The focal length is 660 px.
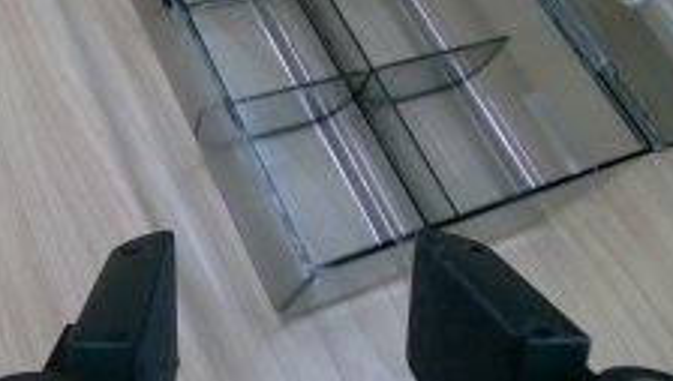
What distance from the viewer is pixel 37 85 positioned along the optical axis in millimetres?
203

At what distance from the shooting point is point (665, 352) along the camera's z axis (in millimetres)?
238

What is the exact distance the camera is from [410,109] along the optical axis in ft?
0.818

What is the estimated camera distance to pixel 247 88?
230 mm

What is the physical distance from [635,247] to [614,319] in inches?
1.31

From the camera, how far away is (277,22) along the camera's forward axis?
0.246m

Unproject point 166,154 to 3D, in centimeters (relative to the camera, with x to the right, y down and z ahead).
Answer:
(-5.5, -1.2, 20.7)

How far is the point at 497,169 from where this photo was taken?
0.250 m

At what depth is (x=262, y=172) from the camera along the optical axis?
16.0 cm

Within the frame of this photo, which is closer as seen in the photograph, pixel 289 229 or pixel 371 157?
pixel 289 229

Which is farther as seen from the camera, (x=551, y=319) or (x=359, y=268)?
(x=359, y=268)

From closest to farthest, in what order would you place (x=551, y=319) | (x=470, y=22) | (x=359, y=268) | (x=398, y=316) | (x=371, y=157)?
(x=551, y=319)
(x=359, y=268)
(x=398, y=316)
(x=371, y=157)
(x=470, y=22)

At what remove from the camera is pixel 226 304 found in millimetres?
190

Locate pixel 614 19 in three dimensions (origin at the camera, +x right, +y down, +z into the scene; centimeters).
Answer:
(12.3, -7.6, 32.1)

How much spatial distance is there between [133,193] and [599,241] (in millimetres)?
167

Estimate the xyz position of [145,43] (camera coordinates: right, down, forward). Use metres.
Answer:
(-0.067, -0.052, 0.225)

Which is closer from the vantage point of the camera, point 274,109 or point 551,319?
point 551,319

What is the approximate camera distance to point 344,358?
0.195 meters

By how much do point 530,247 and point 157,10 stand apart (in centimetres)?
14.9

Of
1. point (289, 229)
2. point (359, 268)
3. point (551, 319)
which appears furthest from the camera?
point (359, 268)

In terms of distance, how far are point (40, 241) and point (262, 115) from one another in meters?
0.085

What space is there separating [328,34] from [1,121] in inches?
4.53
